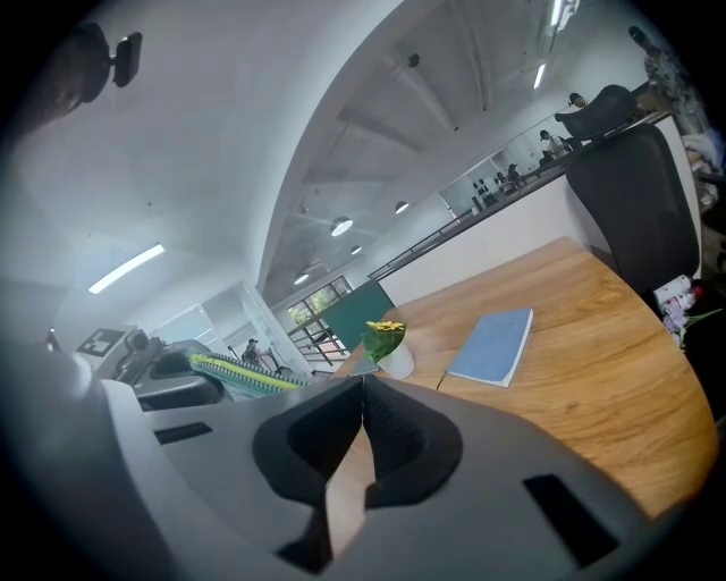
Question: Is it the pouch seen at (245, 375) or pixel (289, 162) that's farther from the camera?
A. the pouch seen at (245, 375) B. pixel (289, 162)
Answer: B.

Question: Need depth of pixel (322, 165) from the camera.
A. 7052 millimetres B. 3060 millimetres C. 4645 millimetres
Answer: B.

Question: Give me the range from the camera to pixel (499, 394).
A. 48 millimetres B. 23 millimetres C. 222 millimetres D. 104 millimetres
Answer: C.

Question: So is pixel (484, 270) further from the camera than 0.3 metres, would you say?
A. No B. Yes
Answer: B.

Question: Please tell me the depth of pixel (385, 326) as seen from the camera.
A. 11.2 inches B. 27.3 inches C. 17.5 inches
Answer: C.

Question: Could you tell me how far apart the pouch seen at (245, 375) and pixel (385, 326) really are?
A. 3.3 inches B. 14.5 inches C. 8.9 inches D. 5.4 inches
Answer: B.

